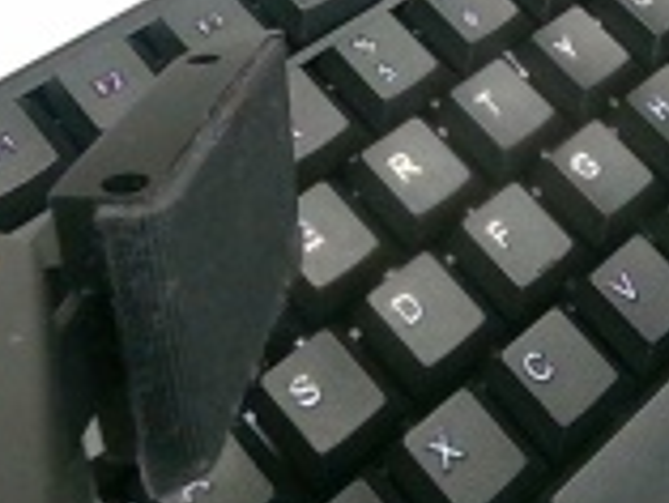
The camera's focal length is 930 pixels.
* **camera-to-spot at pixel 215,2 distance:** 158 millimetres
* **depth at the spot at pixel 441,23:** 157 millimetres
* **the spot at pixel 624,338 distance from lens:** 136 millimetres
